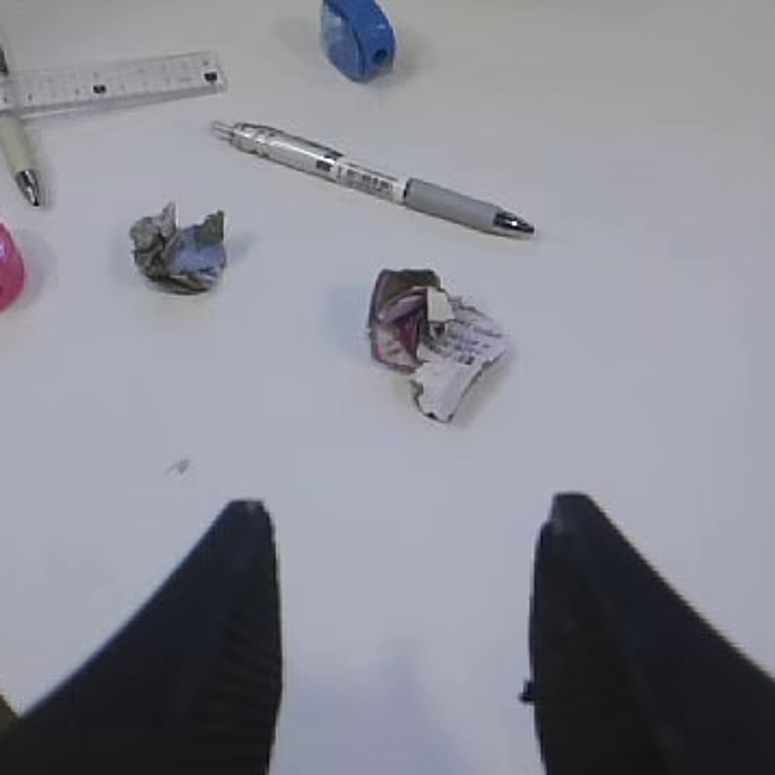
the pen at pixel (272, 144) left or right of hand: left
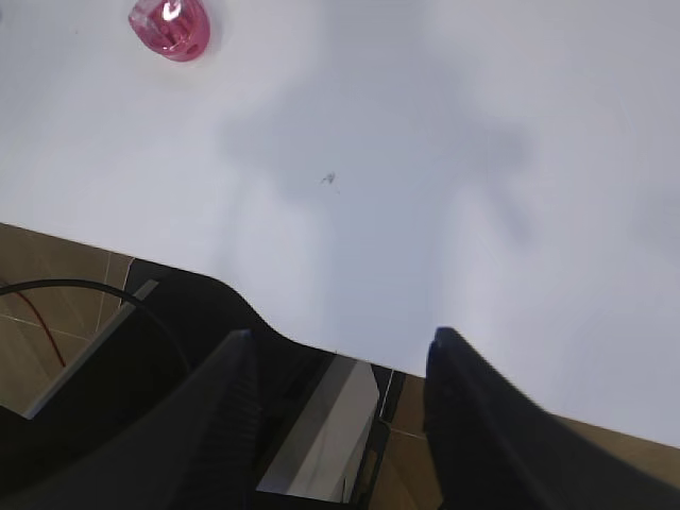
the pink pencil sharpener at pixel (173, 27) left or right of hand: left
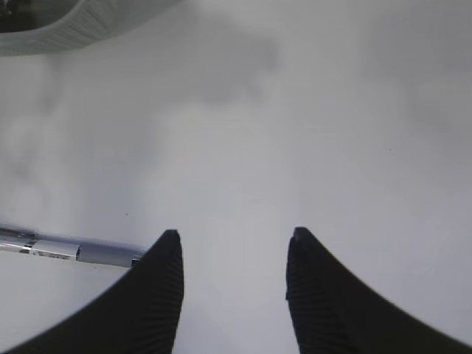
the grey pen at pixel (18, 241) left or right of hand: left
